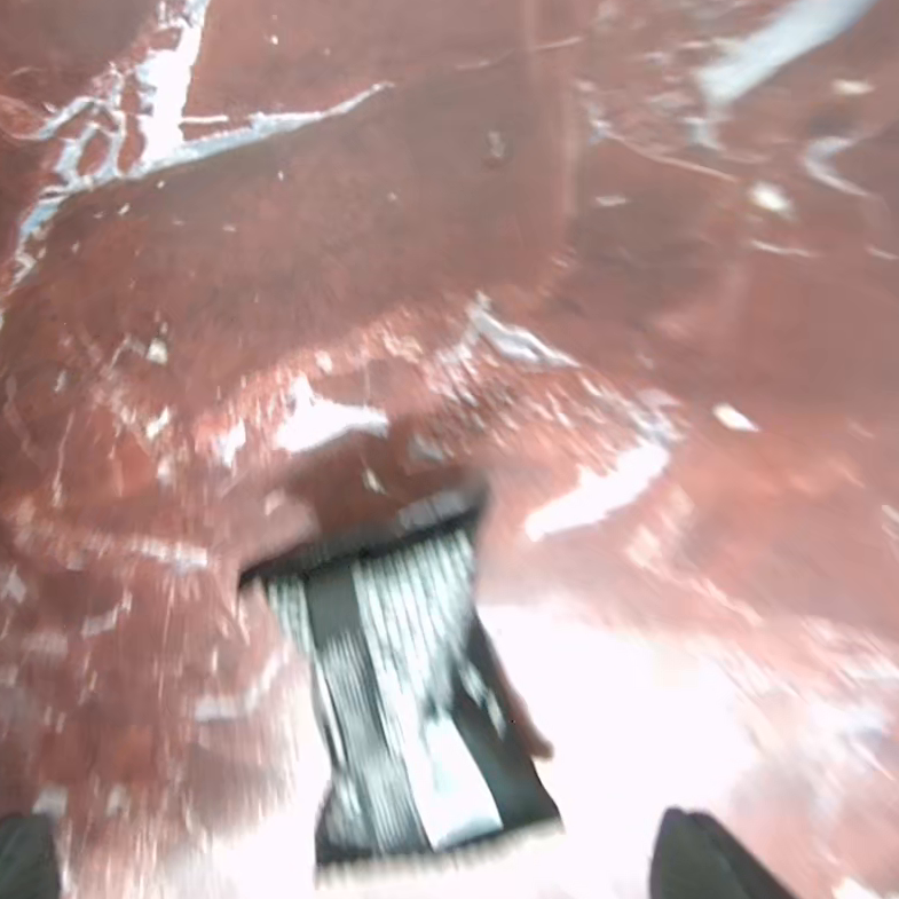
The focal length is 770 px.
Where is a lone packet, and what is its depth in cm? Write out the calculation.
Pixel: (397, 701)
Endpoints: (359, 528), (448, 855)
Span in pixels = √((448 − 359)² + (855 − 528)²) = 339 px
Real span ≈ 6.3 cm
Distance from the camera = focal length × real span / span in pixels = 770 × 6.3 / 339 = 14.3 cm
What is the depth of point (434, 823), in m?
0.151
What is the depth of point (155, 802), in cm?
19.4
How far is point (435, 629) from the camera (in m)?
0.145
